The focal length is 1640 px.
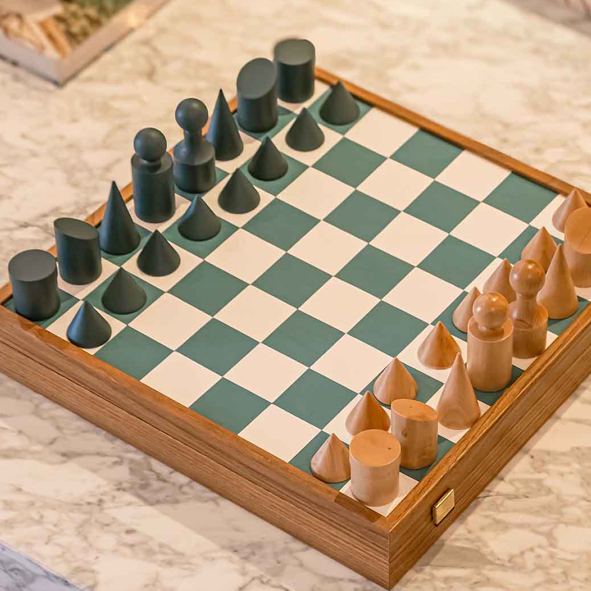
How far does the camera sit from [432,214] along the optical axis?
5.29 feet

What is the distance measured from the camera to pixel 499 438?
57.1 inches

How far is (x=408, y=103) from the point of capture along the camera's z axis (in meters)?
1.89

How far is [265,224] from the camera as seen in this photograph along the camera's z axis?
1608 millimetres

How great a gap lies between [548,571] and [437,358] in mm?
210

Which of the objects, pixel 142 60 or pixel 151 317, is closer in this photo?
pixel 151 317

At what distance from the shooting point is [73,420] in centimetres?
154

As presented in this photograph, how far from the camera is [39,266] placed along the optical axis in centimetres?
148

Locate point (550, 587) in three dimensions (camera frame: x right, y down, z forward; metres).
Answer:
(0.22, 0.25, 1.41)

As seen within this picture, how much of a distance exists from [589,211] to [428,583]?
378 millimetres

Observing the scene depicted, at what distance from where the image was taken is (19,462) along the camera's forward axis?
151cm

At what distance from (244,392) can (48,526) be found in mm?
210

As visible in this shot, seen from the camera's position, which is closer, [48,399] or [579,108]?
[48,399]

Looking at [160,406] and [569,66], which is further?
[569,66]

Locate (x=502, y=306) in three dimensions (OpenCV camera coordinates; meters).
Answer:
(0.18, 0.01, 1.39)

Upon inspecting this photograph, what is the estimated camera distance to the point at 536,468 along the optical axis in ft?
4.92

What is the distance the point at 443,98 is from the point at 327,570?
683 mm

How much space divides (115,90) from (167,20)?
146 mm

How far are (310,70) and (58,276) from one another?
359 mm

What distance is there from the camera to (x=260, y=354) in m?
1.49

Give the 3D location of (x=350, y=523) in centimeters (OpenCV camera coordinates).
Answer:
(5, 19, 136)
